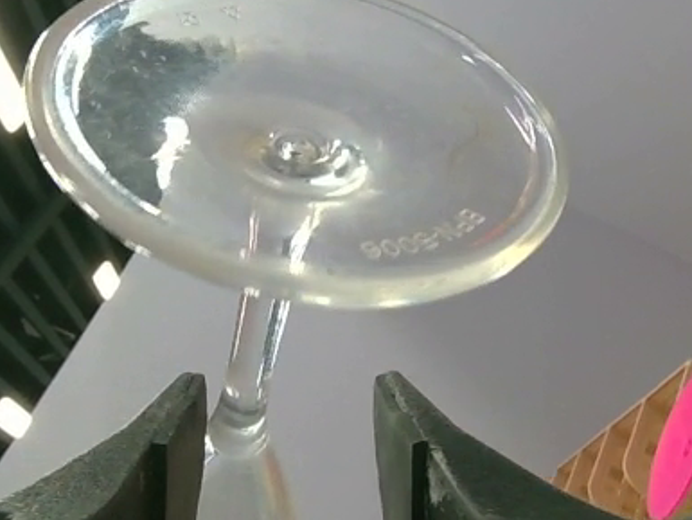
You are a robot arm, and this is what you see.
Which one is less deep in the scene, pixel (18,171) or pixel (58,277)? Answer in a sentence. That would be pixel (18,171).
Based on this photo, what's the distance between pixel (608,268) and pixel (522,342)? Answer in a sentence. My estimate is 16.4 cm.
For this image, determine the depth of pixel (682,234). Tell me briefly. 95.5 cm from the camera.
